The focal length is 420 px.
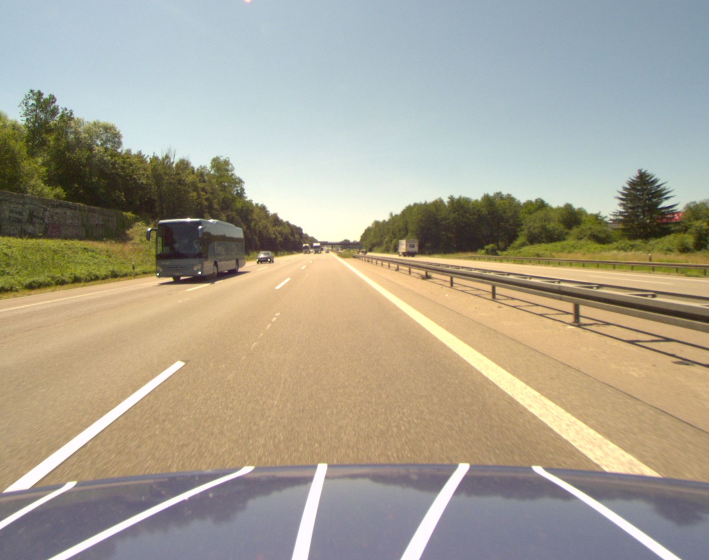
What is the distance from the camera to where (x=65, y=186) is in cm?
3787

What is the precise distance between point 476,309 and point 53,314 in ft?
38.5

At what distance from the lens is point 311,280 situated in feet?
70.2

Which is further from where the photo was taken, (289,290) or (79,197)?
(79,197)

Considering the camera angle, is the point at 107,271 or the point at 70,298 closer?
the point at 70,298

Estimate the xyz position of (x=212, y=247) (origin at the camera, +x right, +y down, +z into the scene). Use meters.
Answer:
(-8.23, -1.87, 23.08)

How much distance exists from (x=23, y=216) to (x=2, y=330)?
2473 centimetres

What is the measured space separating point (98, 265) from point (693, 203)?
3861 inches

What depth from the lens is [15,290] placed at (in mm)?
18046

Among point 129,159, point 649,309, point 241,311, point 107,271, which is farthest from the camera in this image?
point 129,159

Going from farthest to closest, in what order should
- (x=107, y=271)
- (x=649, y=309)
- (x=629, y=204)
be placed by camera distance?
(x=629, y=204) > (x=107, y=271) > (x=649, y=309)

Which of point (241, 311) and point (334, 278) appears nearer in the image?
point (241, 311)

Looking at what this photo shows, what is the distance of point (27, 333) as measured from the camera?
28.5 feet

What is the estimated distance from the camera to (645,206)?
265 feet

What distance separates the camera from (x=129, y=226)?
146 ft

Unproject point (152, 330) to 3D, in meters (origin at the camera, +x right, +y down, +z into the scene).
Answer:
(-4.46, 1.10, 8.86)

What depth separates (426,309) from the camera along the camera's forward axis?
1099cm

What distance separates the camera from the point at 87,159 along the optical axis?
41535 mm

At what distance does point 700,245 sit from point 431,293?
7303cm

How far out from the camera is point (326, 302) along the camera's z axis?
12.8m

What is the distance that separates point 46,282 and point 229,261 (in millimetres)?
10153

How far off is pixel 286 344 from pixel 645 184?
91994 mm

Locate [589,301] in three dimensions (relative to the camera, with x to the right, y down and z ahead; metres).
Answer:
(3.77, 0.33, 7.21)
